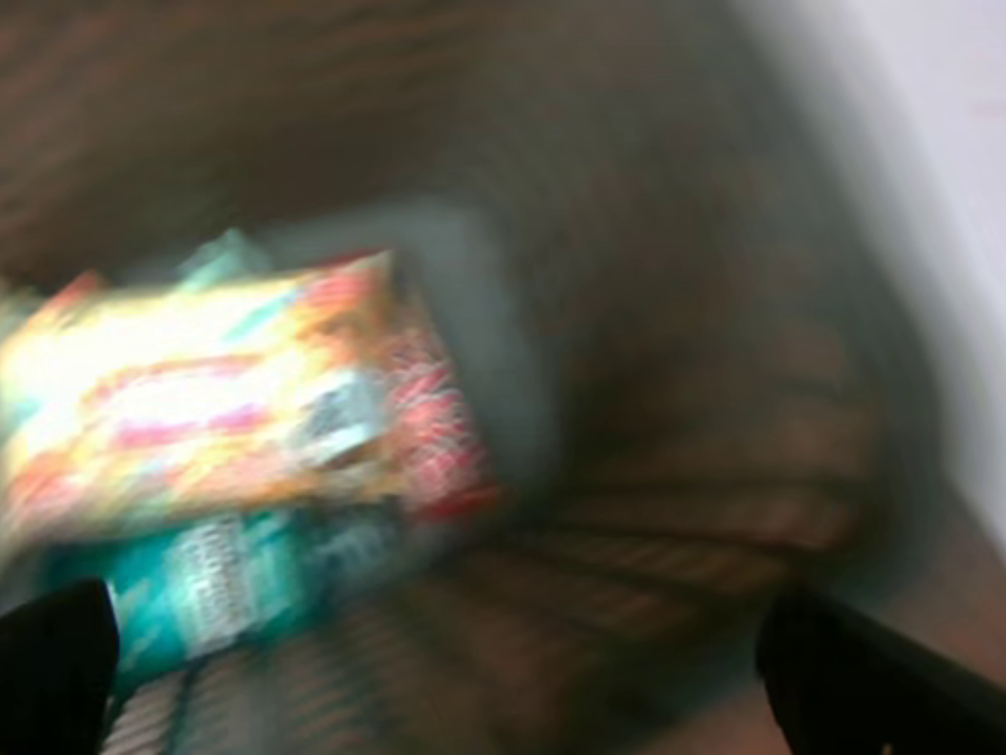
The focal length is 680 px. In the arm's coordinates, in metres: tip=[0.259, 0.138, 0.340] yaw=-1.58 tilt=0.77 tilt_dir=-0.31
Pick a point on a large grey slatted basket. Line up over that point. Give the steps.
Large grey slatted basket: pixel (32, 143)
Going straight down, the gripper lands at: (278, 582)
Gap right in the image ≈ -0.119 m
Gap up in the image ≈ 0.172 m
Image right, in the arm's axes = (cos(yaw), sin(yaw)) = (cos(-1.58), sin(-1.58)) = (-0.009, -1.000)
Image up, in the arm's axes = (-sin(yaw), cos(yaw)) = (1.000, -0.009)
Move = gap right × image right + gap up × image up = -0.119 × (-0.009, -1.000) + 0.172 × (1.000, -0.009) = (0.173, 0.117) m
Goal = tip + move = (0.259, 0.138) + (0.173, 0.117) = (0.432, 0.255) m
Distance to move = √(0.173² + 0.117²) = 0.209 m
Lined up to begin with (within 0.02 m)? 0.209 ≥ 0.02, so no
